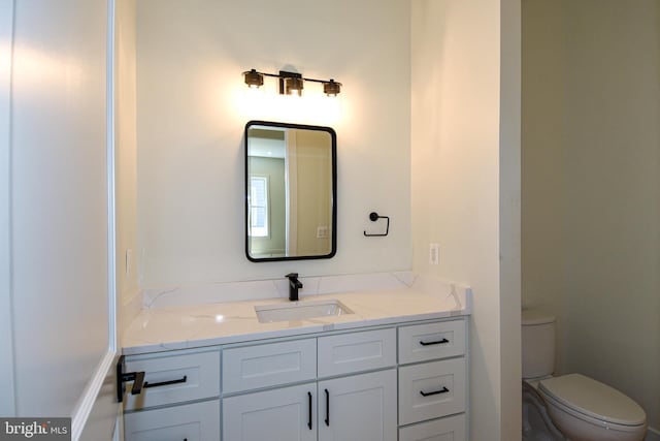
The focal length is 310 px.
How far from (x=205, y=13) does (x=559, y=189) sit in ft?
8.61

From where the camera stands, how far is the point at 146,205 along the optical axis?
5.33 feet

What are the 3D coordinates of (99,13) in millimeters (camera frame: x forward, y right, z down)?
(685, -502, -449)

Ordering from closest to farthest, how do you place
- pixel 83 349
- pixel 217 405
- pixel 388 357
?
pixel 83 349, pixel 217 405, pixel 388 357

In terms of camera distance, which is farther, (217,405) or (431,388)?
(431,388)

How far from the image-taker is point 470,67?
160cm

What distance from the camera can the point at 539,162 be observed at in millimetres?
2273

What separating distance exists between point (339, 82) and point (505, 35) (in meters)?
0.93

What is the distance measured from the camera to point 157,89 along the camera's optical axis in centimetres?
165

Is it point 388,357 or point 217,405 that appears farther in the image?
point 388,357

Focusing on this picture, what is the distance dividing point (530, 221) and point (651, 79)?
3.49 ft

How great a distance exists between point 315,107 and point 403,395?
5.43 ft

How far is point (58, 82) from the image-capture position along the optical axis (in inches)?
18.2

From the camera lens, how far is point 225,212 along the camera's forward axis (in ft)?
5.81

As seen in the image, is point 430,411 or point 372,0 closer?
point 430,411

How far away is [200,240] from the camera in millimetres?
1723

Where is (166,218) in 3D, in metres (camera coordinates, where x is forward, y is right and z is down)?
(1.66, -0.86, -0.01)

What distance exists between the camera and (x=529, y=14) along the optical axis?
2.27 meters

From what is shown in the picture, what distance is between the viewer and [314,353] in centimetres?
138

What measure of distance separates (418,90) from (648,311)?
6.43 feet

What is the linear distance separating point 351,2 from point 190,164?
57.1 inches

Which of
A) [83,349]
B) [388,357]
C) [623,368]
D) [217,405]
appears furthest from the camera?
[623,368]

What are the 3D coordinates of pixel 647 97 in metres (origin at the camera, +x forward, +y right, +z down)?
(1.93, 1.95, -0.75)
